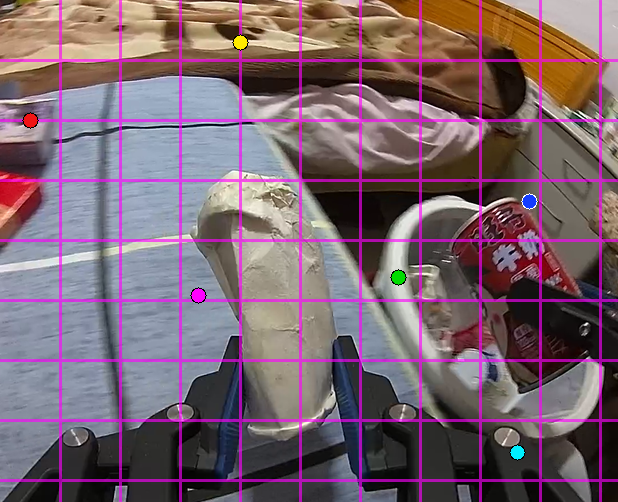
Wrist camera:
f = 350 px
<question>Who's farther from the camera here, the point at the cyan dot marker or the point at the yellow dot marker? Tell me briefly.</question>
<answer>The point at the yellow dot marker is further away.</answer>
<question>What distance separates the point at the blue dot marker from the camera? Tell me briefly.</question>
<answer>The depth is 824mm.</answer>
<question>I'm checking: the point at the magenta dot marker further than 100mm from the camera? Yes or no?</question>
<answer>Yes.</answer>
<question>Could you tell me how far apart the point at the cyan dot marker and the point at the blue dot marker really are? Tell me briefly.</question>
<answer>roughly 967mm</answer>
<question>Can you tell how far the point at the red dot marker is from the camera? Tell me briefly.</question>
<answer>Depth: 213mm.</answer>
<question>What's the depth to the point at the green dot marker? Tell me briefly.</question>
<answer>Roughly 239mm.</answer>
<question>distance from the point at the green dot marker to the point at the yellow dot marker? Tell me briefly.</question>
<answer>Roughly 737mm.</answer>
